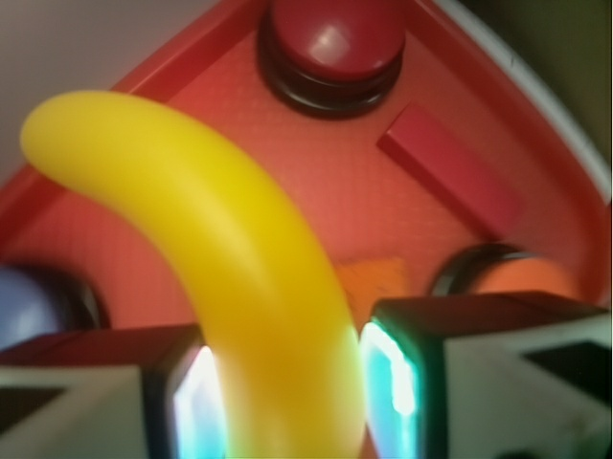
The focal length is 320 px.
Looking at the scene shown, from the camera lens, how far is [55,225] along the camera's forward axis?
17.6cm

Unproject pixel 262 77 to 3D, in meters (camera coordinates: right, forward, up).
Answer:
(-0.017, 0.189, 0.095)

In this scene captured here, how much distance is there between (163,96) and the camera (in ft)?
0.60

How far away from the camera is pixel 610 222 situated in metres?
0.20

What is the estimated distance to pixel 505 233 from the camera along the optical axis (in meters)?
0.18

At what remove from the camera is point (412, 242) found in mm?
191

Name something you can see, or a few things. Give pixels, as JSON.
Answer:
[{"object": "banana", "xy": [239, 257]}]

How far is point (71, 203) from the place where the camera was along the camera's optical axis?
178 millimetres

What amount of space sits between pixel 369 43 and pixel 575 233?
19.2 cm

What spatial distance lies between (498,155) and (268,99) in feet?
0.51

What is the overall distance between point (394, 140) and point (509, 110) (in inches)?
3.47

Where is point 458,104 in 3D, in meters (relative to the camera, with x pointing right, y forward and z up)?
(0.110, 0.201, 0.085)

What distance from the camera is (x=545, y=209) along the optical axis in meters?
0.20

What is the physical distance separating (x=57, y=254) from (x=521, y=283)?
25.5 cm

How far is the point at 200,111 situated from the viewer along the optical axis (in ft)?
0.61
